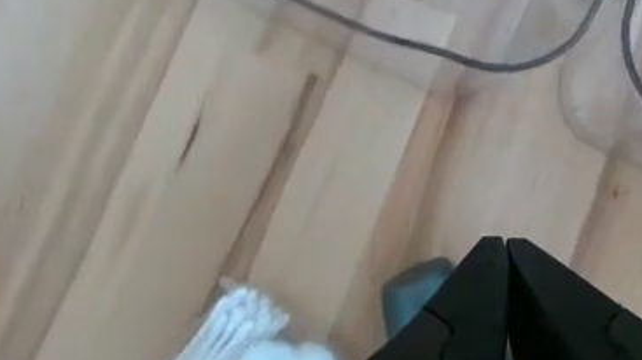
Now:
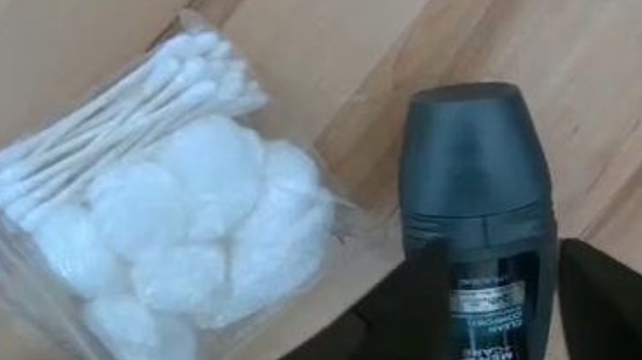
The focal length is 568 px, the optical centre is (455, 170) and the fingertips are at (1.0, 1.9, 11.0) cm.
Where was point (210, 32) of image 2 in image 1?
[241, 287]
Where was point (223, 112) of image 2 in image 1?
[263, 338]
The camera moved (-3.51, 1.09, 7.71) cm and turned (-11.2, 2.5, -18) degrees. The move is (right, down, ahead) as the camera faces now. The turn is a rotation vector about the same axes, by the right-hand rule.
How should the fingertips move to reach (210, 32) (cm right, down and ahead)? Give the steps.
In image 1: (241, 287)
Lens distortion: small
Corrected for the turn = (241, 287) rotated by (11.2, -2.5, 18) degrees = (206, 101)
Disparity in y = 101 − 32 = 69 px
Pixels from centre = 101 − 170 = -69 px
Depth = (focal length × move down − pixels from centre × move ahead) ÷ disparity = (568 × 1.09 − (-69) × 7.71) ÷ 69 = (619.12 − (-531.99)) ÷ 69 = 1151.11 ÷ 69 = 16.7 cm
Right of the camera = (x − centre x) × depth ÷ focal length = (210 − 455) × 16.7 ÷ 568 = -7.2 cm
Down from the camera = (y − centre y) × depth ÷ focal length = (32 − 170) × 16.7 ÷ 568 = -4.1 cm
From the fingertips = (right, down, depth) − fingertips = (-7.2, -4.1, 16.7) − (1.0, 1.9, 11.0) = (-8.2, -6.0, 5.7) cm
Between the fingers? no
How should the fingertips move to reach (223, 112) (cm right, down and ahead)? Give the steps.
In image 1: (263, 338)
Lens distortion: small
Corrected for the turn = (263, 338) rotated by (11.2, -2.5, 18) degrees = (216, 156)
Disparity in y = 156 − 112 = 44 px
Pixels from centre = 156 − 170 = -14 px
Depth = (focal length × move down − pixels from centre × move ahead) ÷ disparity = (568 × 1.09 − (-14) × 7.71) ÷ 44 = (619.12 − (-107.94)) ÷ 44 = 727.06 ÷ 44 = 16.5 cm
Right of the camera = (x − centre x) × depth ÷ focal length = (223 − 455) × 16.5 ÷ 568 = -6.7 cm
Down from the camera = (y − centre y) × depth ÷ focal length = (112 − 170) × 16.5 ÷ 568 = -1.7 cm
From the fingertips = (right, down, depth) − fingertips = (-6.7, -1.7, 16.5) − (1.0, 1.9, 11.0) = (-7.7, -3.6, 5.5) cm
Between the fingers? no
